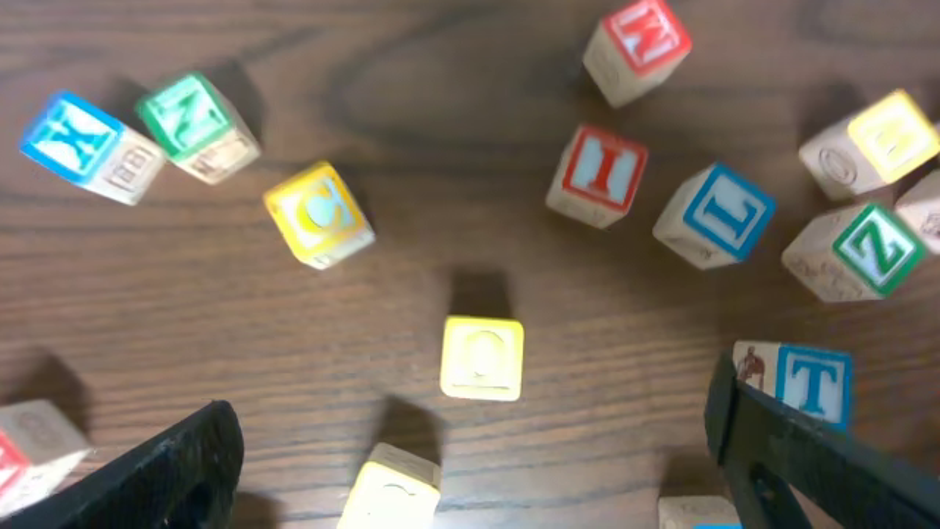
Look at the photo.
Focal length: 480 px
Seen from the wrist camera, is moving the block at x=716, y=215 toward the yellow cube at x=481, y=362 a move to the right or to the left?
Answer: left
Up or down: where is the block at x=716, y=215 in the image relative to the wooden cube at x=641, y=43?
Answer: down
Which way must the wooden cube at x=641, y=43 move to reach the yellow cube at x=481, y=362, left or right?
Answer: left
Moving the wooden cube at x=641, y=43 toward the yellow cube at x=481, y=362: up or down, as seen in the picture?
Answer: down
